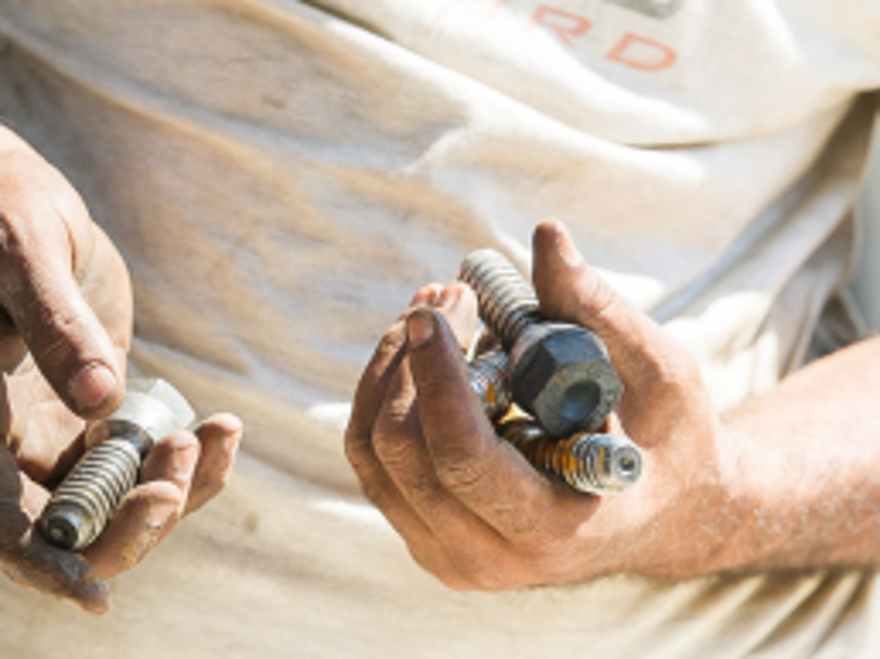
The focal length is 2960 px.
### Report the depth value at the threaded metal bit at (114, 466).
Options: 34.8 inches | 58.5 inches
34.8 inches

